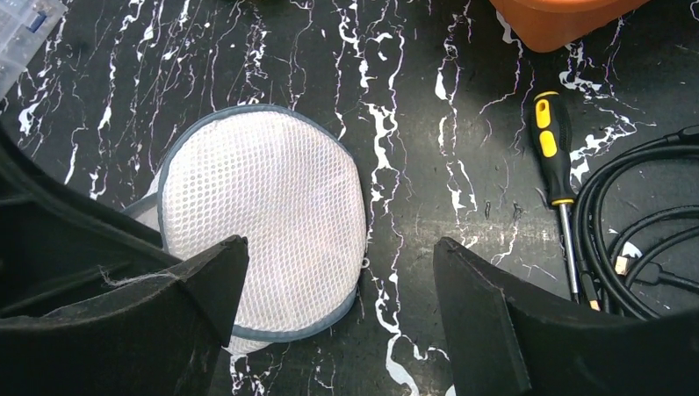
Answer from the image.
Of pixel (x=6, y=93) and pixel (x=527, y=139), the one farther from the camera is pixel (x=6, y=93).
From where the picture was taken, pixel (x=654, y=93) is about 277 millimetres away.
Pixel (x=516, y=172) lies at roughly 292 millimetres from the camera.
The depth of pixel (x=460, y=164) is 306 millimetres.
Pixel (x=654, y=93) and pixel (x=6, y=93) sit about 701 millimetres from each other.
